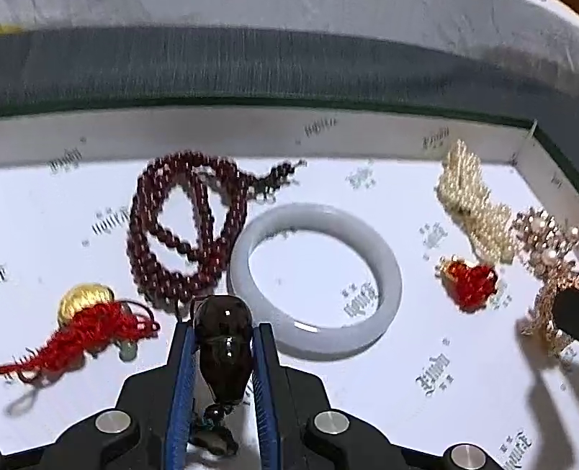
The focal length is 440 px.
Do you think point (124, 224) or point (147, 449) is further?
point (124, 224)

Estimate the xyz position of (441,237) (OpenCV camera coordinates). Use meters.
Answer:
(0.076, 0.001, 0.212)

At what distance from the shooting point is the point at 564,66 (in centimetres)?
46.2

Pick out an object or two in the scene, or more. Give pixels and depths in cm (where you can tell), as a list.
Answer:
- shallow white tray (22, 224): 16.7 cm
- dark brown pendant (220, 347): 11.2 cm
- pale jade bangle (314, 278)
- dark red bead necklace (181, 217)

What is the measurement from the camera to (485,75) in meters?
0.408

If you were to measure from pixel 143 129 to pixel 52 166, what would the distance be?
0.164 feet

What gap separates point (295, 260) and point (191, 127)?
3.15 inches

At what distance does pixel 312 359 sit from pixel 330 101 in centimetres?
12.5

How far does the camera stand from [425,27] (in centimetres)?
41.1

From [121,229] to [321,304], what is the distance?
88 mm

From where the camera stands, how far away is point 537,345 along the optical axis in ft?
0.584

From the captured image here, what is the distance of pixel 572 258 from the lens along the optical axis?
0.733 ft

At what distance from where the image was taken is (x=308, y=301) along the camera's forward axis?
0.172 m

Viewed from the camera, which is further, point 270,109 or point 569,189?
point 569,189

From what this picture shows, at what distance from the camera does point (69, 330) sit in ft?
0.425

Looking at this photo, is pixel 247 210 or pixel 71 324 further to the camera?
pixel 247 210

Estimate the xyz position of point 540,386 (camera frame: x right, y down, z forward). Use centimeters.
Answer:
(11.2, 6.5, 16.4)

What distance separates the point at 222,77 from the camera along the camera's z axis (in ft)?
0.974
